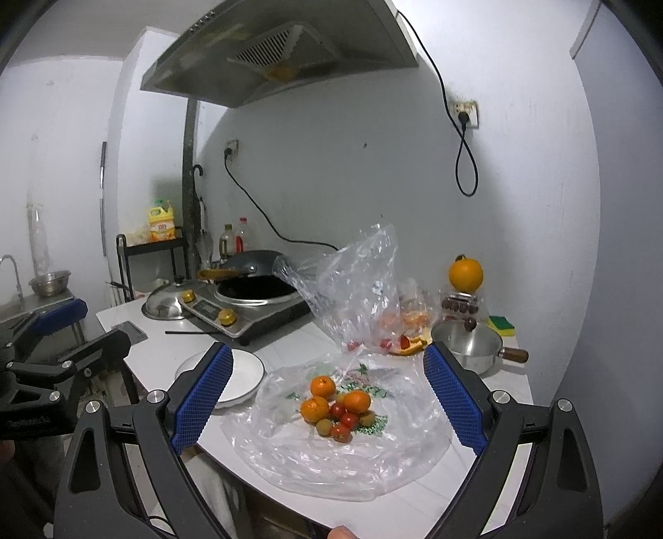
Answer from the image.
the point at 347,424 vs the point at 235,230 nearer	the point at 347,424
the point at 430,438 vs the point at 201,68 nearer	the point at 430,438
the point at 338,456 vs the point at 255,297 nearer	the point at 338,456
